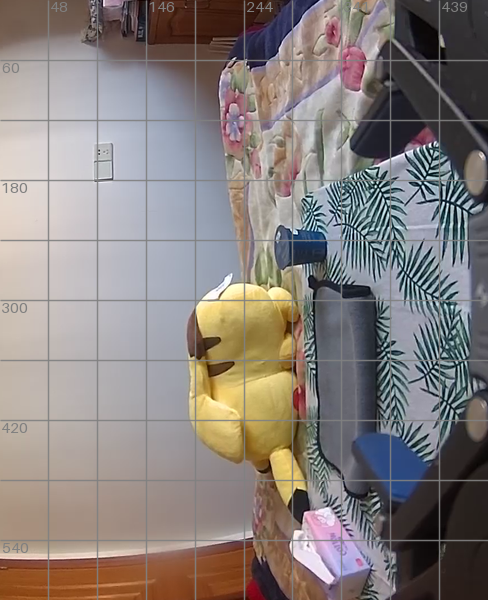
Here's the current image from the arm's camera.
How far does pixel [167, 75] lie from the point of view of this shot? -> 66.1 in.
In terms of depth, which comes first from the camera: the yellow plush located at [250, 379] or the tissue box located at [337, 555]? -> The tissue box.
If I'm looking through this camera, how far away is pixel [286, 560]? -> 34.0 in.
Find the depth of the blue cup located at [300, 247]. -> 24.0 in.
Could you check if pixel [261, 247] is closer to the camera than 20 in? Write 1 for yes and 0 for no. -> 0
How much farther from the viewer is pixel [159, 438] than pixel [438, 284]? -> 57.8 in.
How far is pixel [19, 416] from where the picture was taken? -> 65.8 in.
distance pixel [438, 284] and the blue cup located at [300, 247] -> 10.4 in.
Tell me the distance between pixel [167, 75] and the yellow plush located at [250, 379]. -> 58.7 in.
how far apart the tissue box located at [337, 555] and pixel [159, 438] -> 56.3 in.
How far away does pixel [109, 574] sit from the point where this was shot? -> 65.3 in.
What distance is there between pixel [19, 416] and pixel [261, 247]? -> 56.8 in.
